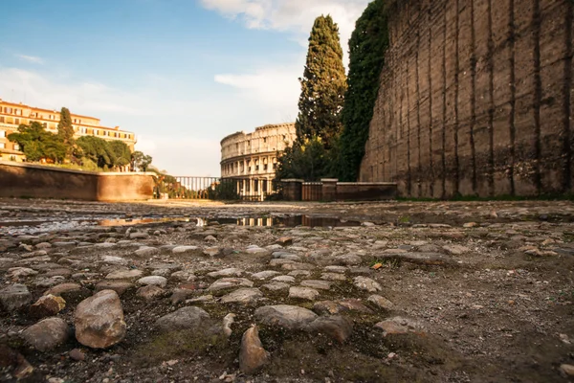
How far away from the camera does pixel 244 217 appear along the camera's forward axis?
6.74 meters

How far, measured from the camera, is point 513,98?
8523 millimetres

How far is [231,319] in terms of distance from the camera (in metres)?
1.16

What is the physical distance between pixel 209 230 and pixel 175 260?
1695mm

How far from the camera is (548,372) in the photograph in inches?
34.3

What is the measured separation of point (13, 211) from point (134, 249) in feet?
18.8

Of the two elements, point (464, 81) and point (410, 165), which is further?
point (410, 165)

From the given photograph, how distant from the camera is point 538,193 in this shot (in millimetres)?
7797

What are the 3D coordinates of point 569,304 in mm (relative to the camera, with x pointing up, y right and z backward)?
(-472, 1178, -1294)

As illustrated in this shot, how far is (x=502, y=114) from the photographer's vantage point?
8938 millimetres

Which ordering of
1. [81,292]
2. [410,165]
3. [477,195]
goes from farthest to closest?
[410,165], [477,195], [81,292]

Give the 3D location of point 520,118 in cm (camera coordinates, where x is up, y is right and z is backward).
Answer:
(195, 623, -827)

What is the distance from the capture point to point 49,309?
118 cm

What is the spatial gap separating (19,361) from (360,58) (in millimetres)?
21834

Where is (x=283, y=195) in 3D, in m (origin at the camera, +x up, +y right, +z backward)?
(-0.29, -0.22, -20.67)

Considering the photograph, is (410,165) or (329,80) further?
(329,80)

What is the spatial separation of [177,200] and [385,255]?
599 inches

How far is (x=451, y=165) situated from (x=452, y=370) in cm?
1227

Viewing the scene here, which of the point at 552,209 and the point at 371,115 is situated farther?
the point at 371,115

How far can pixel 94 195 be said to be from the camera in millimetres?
13164

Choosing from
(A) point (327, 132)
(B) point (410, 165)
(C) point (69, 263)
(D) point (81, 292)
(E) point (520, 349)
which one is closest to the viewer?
(E) point (520, 349)

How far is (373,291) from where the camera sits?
5.06 feet

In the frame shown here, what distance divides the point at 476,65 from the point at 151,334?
1218 centimetres
